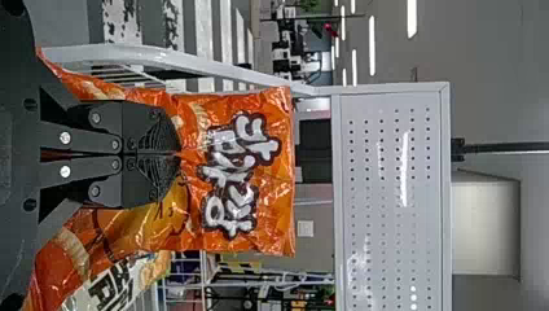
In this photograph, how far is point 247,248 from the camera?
240 millimetres

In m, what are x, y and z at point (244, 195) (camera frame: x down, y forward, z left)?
(0.034, 0.235, 0.026)

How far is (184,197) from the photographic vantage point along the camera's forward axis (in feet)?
0.740

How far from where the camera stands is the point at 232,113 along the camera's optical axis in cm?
23.3

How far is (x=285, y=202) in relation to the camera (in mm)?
242

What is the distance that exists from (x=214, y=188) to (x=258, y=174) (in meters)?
0.038

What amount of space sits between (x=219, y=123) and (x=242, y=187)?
56mm

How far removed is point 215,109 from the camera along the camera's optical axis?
0.232 meters

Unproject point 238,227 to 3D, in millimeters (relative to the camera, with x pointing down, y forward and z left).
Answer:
(61, 235, 30)

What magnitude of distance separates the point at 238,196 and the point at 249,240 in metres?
0.039

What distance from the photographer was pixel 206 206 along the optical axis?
0.229 m

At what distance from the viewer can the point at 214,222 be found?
0.758 feet

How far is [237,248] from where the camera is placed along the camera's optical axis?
23.8 centimetres

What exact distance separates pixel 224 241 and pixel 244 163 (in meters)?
0.067

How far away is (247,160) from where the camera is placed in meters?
0.234

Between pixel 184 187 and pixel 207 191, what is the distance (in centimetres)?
1.9

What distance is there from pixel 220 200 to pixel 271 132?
70mm

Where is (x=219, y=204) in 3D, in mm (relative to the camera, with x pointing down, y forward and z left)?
(41, 232, 46)
